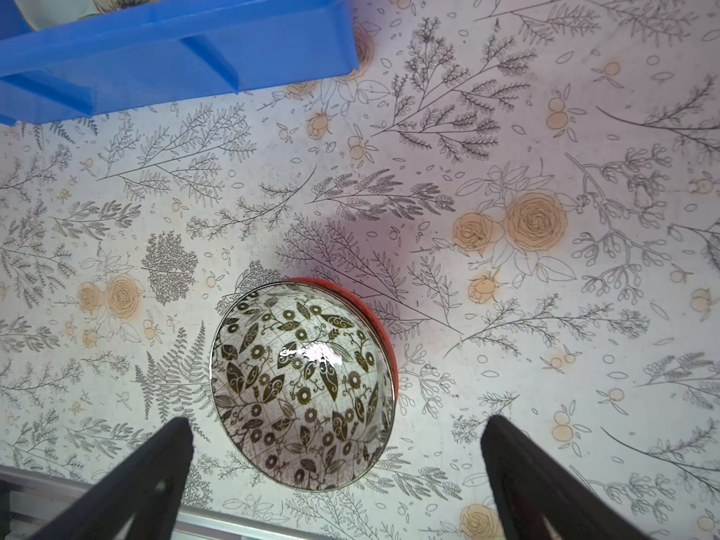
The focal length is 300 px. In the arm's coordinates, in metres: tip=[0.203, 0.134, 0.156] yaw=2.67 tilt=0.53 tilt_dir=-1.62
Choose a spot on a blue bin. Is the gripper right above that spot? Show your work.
Blue bin: pixel (290, 30)
Spot straight below the gripper: (371, 349)
Gap right in the picture ≈ -0.044 m
Gap up in the picture ≈ 0.181 m
Picture right, in the arm's axes = (cos(yaw), sin(yaw)) = (cos(2.67), sin(2.67)) = (-0.891, 0.454)
Picture up, in the arm's axes = (-sin(yaw), cos(yaw)) = (-0.454, -0.891)
Move = gap right × picture right + gap up × picture up = -0.044 × (-0.891, 0.454) + 0.181 × (-0.454, -0.891) = (-0.043, -0.181) m
Goal = tip + move = (0.203, 0.134) + (-0.043, -0.181) = (0.160, -0.047) m
Length of the move = √((-0.043)² + (-0.181)²) = 0.186 m
Lined up (within 0.02 m)? 0.186 ≥ 0.02, so no
